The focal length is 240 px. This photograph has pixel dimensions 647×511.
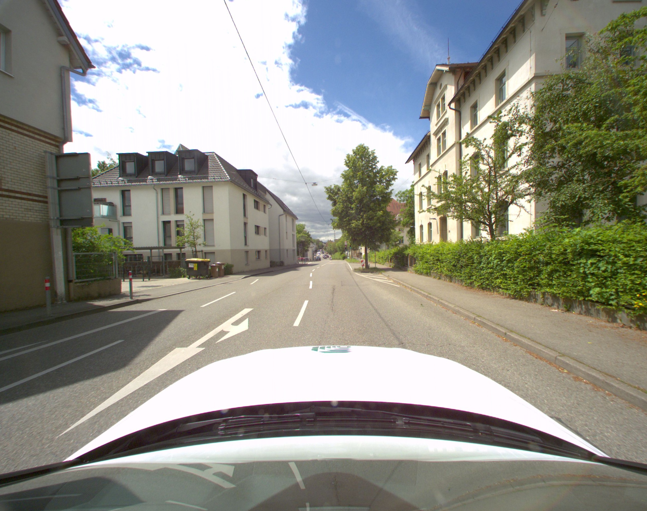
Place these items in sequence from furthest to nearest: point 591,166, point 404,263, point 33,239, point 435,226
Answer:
point 435,226
point 404,263
point 33,239
point 591,166

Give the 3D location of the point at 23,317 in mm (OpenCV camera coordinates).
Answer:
(-7404, 1513, 5880)

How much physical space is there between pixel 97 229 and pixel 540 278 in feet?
47.9

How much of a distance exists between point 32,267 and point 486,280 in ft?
46.1

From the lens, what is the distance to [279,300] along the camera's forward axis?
817cm

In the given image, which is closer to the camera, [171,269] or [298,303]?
[298,303]

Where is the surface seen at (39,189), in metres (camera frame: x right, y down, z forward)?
(-8.75, -1.93, 7.33)

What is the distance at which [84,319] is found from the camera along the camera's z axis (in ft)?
20.1

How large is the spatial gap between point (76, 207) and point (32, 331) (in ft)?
13.6

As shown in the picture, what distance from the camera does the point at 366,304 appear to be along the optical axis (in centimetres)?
740

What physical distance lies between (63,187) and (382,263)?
27.3m

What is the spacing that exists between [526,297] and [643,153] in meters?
3.87

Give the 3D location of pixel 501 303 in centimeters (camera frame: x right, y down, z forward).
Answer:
(451, 127, 628)

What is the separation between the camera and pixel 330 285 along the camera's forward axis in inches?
477

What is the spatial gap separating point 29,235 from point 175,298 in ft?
13.7

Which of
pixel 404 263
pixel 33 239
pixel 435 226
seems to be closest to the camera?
pixel 33 239

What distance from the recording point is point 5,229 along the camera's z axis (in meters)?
6.51

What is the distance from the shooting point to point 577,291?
16.6ft

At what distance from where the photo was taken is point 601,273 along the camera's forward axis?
4466 mm

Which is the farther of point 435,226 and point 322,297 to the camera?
point 435,226

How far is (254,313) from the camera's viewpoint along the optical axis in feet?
21.5

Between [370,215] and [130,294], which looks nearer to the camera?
[130,294]

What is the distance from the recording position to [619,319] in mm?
4280
